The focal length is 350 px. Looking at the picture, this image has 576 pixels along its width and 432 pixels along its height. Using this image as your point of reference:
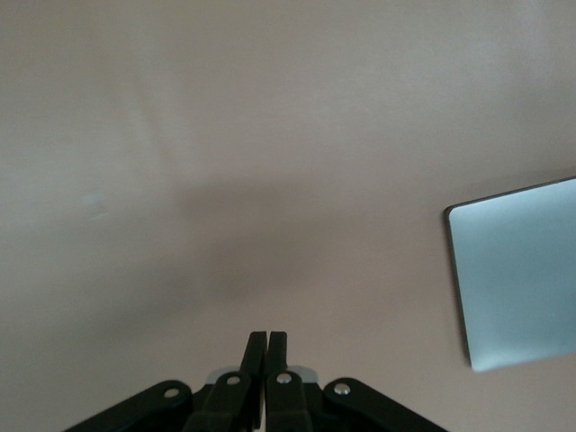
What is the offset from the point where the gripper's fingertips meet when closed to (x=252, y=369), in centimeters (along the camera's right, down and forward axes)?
(-0.4, -0.7, -3.6)

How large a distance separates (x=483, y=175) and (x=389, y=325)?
201 millimetres

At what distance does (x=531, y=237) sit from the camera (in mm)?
385

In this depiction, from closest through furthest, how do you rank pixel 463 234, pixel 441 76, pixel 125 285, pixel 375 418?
pixel 375 418, pixel 441 76, pixel 463 234, pixel 125 285

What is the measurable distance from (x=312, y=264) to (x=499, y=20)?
314 mm

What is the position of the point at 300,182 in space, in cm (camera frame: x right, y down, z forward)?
(1.0, -4.1, 38.0)

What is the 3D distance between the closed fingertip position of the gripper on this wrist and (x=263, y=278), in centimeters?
24.3

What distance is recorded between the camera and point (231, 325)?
1.377 ft

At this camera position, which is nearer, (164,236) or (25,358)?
(164,236)

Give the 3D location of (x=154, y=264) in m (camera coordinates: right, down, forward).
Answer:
(-0.158, 0.051, 0.403)

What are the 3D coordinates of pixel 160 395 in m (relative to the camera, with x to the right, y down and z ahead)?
(-0.040, 0.054, 0.107)

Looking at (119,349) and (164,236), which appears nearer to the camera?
(164,236)

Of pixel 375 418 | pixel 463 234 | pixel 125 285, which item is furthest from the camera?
pixel 125 285

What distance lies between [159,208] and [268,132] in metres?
0.147

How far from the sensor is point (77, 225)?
39.3 centimetres

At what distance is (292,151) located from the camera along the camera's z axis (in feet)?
1.224

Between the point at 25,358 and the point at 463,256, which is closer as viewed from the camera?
the point at 463,256

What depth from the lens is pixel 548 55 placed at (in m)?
0.349

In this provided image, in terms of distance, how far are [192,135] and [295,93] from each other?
11.8 cm

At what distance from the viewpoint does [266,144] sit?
0.372 metres

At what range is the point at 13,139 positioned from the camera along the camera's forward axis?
1.222ft

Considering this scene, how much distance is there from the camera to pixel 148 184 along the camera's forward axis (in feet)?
1.254

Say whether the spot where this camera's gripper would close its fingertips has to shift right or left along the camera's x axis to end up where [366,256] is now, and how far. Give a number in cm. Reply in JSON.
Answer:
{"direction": "right", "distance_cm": 9.7}

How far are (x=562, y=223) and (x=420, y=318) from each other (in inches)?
7.36

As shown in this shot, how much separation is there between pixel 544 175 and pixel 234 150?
0.337 metres

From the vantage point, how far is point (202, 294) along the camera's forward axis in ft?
1.348

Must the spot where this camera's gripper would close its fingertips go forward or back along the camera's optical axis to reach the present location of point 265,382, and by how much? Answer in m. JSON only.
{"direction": "back", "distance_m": 0.044}
